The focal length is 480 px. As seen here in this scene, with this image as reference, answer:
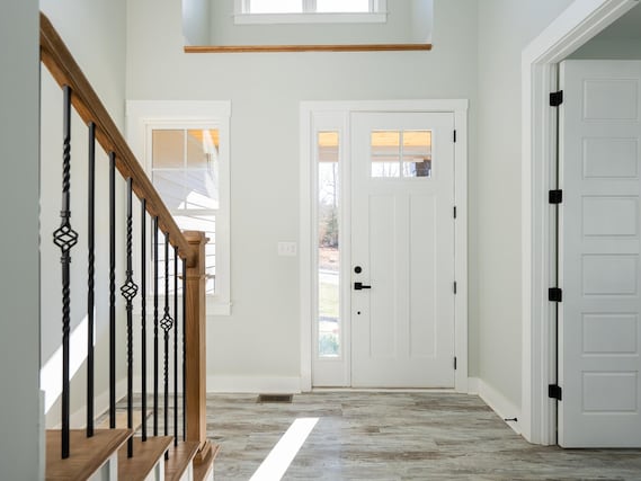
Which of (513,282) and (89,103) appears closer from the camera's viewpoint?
(89,103)

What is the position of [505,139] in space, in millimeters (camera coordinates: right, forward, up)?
(1295, 3406, 711)

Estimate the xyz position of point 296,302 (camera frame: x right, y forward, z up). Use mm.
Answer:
(-196, 3984, -511)

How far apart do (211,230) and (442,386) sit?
7.57 feet

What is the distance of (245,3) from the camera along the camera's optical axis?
4597mm

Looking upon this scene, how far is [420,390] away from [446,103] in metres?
2.36

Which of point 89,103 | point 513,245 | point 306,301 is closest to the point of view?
point 89,103

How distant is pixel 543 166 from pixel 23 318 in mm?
2838

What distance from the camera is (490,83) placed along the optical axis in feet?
12.1

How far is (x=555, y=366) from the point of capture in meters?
2.93

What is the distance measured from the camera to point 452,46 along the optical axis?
3948 mm

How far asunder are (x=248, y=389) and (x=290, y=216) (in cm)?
146

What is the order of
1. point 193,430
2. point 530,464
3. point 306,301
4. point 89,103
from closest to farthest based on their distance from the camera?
point 89,103 → point 193,430 → point 530,464 → point 306,301

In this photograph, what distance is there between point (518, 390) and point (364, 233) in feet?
5.30

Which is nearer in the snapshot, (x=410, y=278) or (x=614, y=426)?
(x=614, y=426)

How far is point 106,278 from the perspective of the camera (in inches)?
134

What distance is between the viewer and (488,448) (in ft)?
9.39

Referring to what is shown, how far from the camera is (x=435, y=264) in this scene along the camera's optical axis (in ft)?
13.1

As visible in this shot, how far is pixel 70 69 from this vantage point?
1215mm

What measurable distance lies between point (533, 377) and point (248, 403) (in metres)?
2.03

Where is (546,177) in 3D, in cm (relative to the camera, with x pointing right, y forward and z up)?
(136, 292, 38)

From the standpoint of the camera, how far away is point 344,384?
4.00 m

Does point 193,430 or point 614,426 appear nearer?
point 193,430
